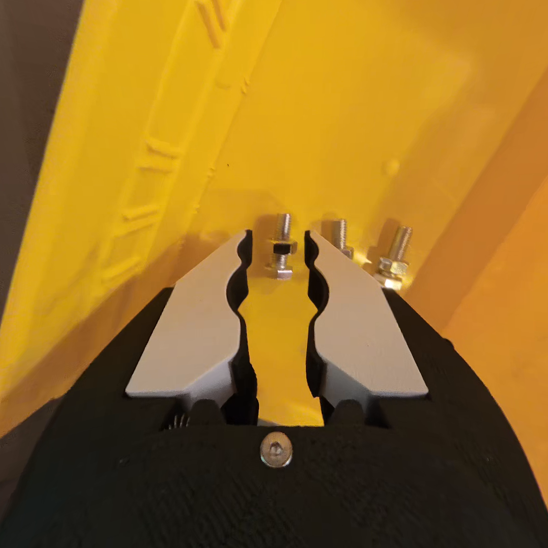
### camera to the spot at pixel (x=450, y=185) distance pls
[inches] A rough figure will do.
6 in, roughly.

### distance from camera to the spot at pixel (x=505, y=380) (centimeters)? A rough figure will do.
15 cm.

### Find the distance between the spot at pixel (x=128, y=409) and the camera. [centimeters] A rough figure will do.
The depth is 6 cm.

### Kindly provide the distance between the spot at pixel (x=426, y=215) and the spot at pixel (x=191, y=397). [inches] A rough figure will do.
About 6 in.

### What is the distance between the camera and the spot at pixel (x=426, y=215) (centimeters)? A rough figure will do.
I'd estimate 17 cm.

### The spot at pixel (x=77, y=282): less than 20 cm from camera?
yes

